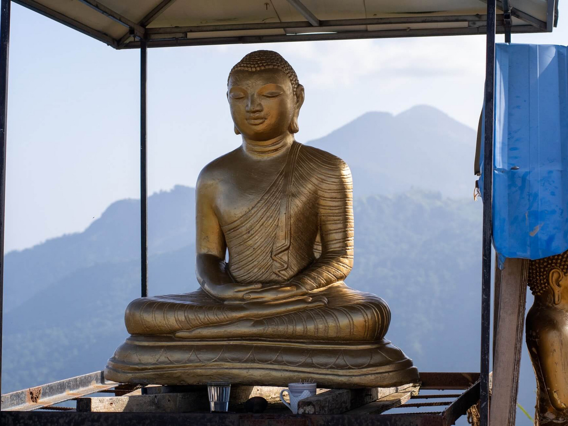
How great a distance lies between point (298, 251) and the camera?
204 inches

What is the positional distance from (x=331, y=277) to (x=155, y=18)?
7.41ft

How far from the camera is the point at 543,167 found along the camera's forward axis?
12.4 ft

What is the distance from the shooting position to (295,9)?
5.61m

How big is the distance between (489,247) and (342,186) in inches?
71.0

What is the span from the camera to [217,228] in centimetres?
539

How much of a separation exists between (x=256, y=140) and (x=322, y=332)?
1.46 m

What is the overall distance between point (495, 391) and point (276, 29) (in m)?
3.06

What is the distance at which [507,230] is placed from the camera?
12.2 ft

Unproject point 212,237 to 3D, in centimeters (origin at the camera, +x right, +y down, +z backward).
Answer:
(-46, 16, -539)

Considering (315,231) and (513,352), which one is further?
(315,231)

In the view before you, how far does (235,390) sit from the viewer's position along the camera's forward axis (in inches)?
189

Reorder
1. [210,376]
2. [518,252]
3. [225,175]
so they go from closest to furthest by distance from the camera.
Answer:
[518,252]
[210,376]
[225,175]

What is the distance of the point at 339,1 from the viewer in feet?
17.8

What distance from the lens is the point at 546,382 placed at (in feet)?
14.4

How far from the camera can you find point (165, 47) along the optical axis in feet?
20.0

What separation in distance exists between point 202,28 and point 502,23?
2.00 m

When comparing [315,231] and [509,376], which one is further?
[315,231]

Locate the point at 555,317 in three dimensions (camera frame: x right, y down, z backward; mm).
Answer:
(1412, 545, -4410)

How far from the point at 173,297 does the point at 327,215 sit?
107 centimetres

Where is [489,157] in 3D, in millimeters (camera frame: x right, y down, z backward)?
(884, -239, -3643)

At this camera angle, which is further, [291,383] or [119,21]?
[119,21]

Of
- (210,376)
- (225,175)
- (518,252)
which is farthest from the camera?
(225,175)
